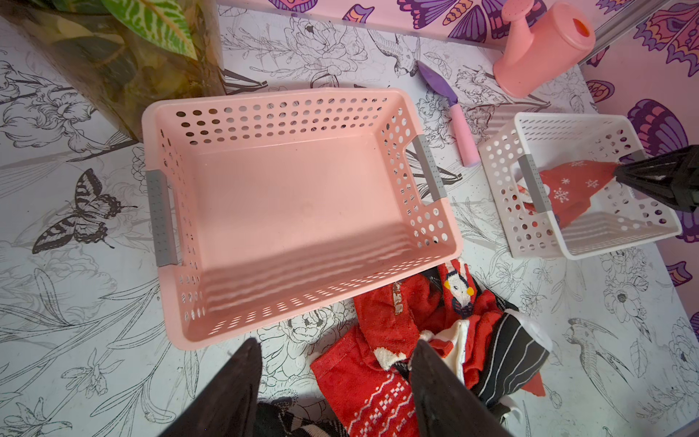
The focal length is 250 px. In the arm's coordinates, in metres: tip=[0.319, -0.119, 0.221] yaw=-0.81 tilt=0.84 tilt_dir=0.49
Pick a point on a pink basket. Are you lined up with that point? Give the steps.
Pink basket: at (307, 223)
Where the gripper would land if it went straight down: (288, 320)
Error right in the picture ≈ 0.016 m
Error up in the picture ≈ 0.109 m
Picture right, in the arm's axes = (cos(yaw), sin(yaw)) = (cos(-0.81), sin(-0.81)) = (0.689, -0.724)
Picture up, in the arm's axes = (-sin(yaw), cos(yaw)) = (0.724, 0.689)
Move = error right × picture right + error up × picture up = 0.016 × (0.689, -0.724) + 0.109 × (0.724, 0.689) = (0.090, 0.064) m
Goal = tip + move = (0.319, -0.119) + (0.090, 0.064) = (0.409, -0.055) m
Distance to move = √(0.090² + 0.064²) = 0.110 m
Lined up (within 0.02 m)? 0.110 ≥ 0.02, so no
